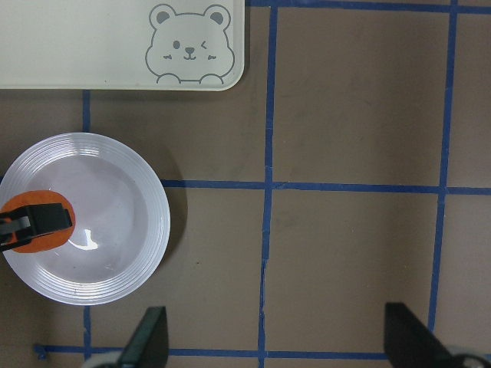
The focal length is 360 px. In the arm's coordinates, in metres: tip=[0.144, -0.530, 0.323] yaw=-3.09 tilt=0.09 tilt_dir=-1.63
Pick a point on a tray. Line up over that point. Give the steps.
Tray: pixel (176, 45)
Going straight down, the gripper lands at: (254, 221)
Error right in the image ≈ -0.098 m
Error up in the image ≈ 0.235 m
Image right, in the arm's axes = (cos(yaw), sin(yaw)) = (cos(-3.09), sin(-3.09)) = (-0.999, -0.052)
Image up, in the arm's axes = (-sin(yaw), cos(yaw)) = (0.052, -0.999)
Move = error right × image right + error up × image up = -0.098 × (-0.999, -0.052) + 0.235 × (0.052, -0.999) = (0.110, -0.230) m
Target = tip + move = (0.144, -0.530) + (0.110, -0.230) = (0.254, -0.760) m
Distance to move = √(0.110² + (-0.230)²) = 0.255 m
Lined up before the move (within 0.02 m)? 0.255 ≥ 0.02, so no
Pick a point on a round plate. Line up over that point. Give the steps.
Round plate: pixel (116, 245)
Going straight down, the gripper lands at: (254, 221)
Error right in the image ≈ -0.189 m
Error up in the image ≈ -0.029 m
Image right, in the arm's axes = (cos(yaw), sin(yaw)) = (cos(-3.09), sin(-3.09)) = (-0.999, -0.052)
Image up, in the arm's axes = (-sin(yaw), cos(yaw)) = (0.052, -0.999)
Move = error right × image right + error up × image up = -0.189 × (-0.999, -0.052) + (-0.029) × (0.052, -0.999) = (0.187, 0.039) m
Target = tip + move = (0.144, -0.530) + (0.187, 0.039) = (0.331, -0.491) m
Distance to move = √(0.187² + 0.039²) = 0.191 m
Lined up before the move (within 0.02 m)? 0.191 ≥ 0.02, so no
